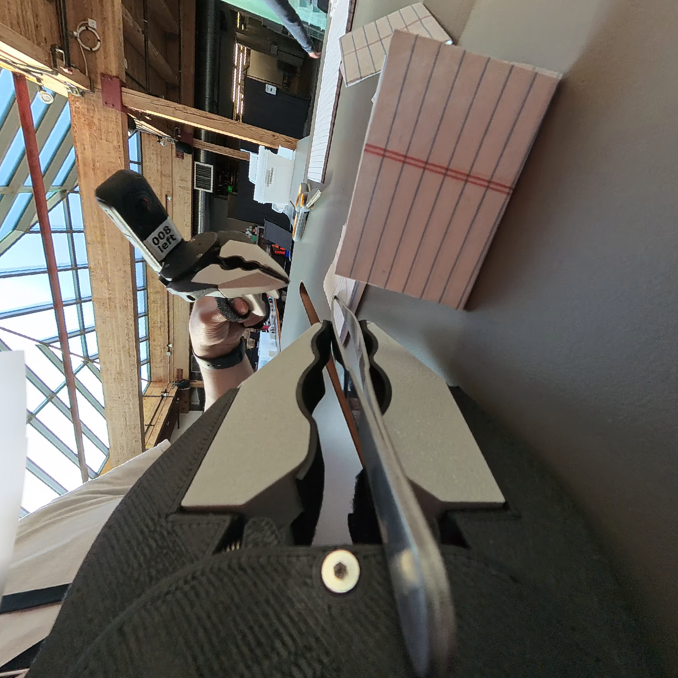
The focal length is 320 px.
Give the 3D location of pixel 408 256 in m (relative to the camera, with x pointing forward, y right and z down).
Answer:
(0.105, 0.023, -0.027)

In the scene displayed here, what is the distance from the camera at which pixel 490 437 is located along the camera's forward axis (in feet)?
0.250

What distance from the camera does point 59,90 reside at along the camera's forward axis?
3863mm

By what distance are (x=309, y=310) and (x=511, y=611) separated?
320 mm

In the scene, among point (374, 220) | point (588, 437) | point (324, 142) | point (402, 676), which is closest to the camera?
point (402, 676)

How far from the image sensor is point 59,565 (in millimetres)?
300

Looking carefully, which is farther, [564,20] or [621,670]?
[564,20]

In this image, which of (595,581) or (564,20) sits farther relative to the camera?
(564,20)

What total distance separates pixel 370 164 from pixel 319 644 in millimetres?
110

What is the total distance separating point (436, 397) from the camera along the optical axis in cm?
9.0

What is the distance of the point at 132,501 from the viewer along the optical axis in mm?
65

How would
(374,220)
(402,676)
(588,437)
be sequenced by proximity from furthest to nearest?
(374,220) → (588,437) → (402,676)

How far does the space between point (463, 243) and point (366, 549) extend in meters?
0.088

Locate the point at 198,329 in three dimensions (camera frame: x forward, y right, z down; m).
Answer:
(0.373, -0.162, -0.011)

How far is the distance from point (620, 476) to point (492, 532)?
2.8 cm

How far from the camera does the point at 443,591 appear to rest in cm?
4.6

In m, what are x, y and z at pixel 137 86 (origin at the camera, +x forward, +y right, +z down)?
(5.220, -3.152, -3.966)

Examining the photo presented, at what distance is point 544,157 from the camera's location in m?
0.085

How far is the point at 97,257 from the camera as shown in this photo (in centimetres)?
492.9

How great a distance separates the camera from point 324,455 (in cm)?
25.6

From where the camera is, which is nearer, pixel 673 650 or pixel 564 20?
pixel 673 650

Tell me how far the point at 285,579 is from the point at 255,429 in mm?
38
